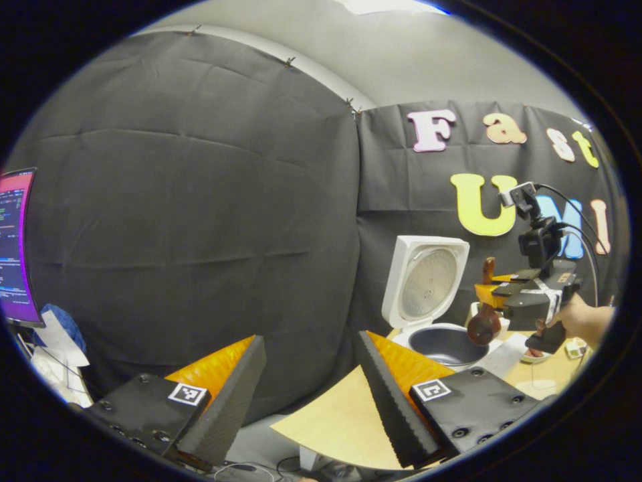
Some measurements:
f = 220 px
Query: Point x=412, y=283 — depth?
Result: 0.472 m
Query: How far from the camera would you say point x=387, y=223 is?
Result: 1.069 m
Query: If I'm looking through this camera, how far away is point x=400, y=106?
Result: 1.040 m
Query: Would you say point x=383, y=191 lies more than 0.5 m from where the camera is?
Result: Yes
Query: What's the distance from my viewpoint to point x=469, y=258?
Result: 0.827 m
